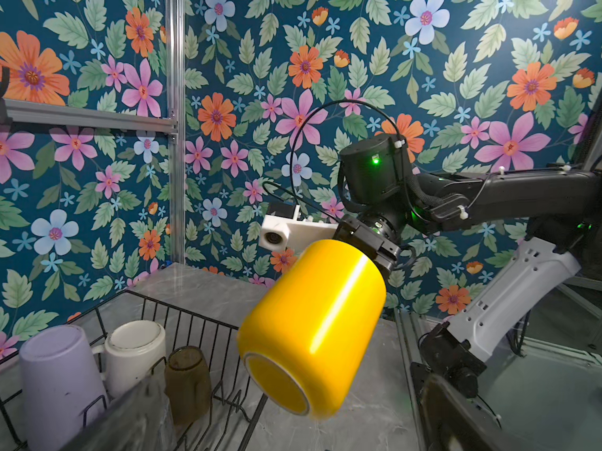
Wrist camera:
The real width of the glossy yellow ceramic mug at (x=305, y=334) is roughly 7.3 cm.
